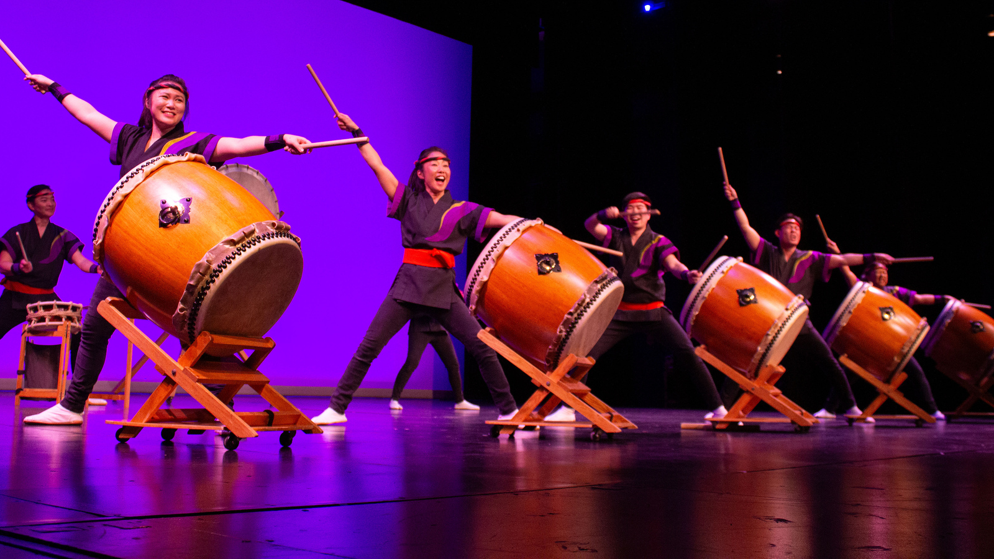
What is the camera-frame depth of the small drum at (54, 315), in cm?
446.1
